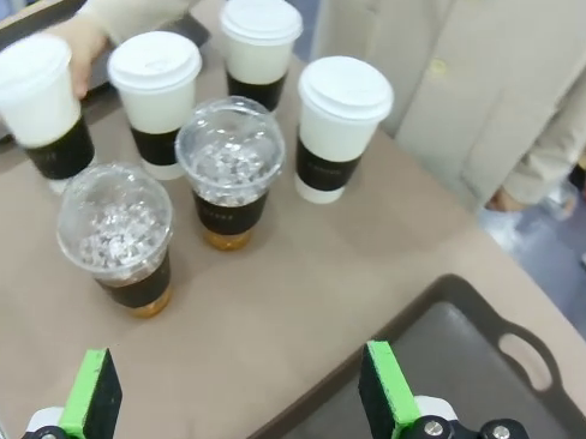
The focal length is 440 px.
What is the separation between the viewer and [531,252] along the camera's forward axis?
5.714 feet

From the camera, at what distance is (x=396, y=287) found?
47.5 cm

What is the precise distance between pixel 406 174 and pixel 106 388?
0.51 meters

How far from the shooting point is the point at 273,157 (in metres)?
0.35

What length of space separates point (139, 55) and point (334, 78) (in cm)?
18.6

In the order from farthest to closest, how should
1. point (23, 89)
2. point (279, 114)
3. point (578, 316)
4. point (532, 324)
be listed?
point (578, 316) > point (279, 114) > point (532, 324) > point (23, 89)

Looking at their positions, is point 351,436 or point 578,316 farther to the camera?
point 578,316

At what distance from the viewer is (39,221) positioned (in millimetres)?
453

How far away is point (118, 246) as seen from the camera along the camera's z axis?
0.29 m

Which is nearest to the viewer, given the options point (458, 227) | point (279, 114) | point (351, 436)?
point (351, 436)

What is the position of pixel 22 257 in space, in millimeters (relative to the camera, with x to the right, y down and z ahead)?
(-307, 43, 427)

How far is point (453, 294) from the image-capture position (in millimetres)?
465

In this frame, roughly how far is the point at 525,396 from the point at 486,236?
0.21m

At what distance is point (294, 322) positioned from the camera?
0.44 metres

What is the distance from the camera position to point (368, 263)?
485 millimetres

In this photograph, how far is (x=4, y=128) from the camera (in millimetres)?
511

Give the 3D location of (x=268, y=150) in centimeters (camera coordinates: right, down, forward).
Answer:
(-2.0, -5.6, 34.7)

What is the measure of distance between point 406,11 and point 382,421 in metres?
0.53

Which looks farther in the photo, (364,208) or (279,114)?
(279,114)

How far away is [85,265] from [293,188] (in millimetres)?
292

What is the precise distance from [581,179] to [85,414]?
8.119ft

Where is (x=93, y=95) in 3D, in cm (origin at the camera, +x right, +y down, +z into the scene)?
(-28.1, -17.6, 55.3)

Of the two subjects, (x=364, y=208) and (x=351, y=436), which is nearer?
(x=351, y=436)
